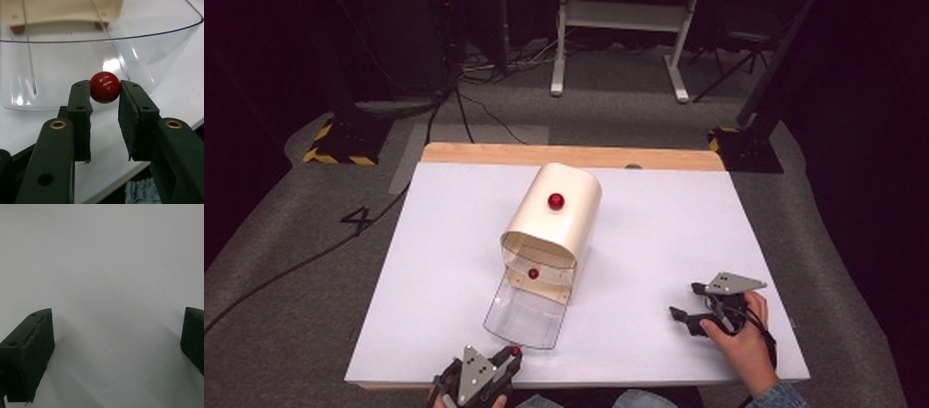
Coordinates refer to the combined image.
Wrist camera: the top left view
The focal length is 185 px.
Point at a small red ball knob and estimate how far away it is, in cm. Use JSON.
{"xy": [105, 87], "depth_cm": 10.4}
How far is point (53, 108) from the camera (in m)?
0.143
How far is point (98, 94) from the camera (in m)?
0.105
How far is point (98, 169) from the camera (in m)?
0.119
